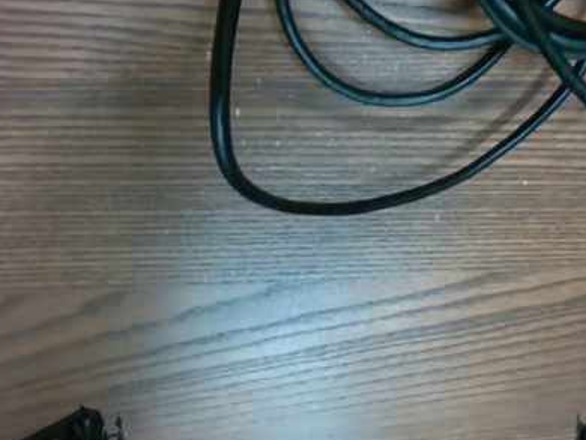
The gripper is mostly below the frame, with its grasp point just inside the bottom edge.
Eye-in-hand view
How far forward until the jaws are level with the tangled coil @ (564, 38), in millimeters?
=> 110 mm ahead.
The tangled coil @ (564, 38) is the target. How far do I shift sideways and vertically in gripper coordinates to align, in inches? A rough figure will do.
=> It's 3 in right and 3 in up in the gripper's frame.
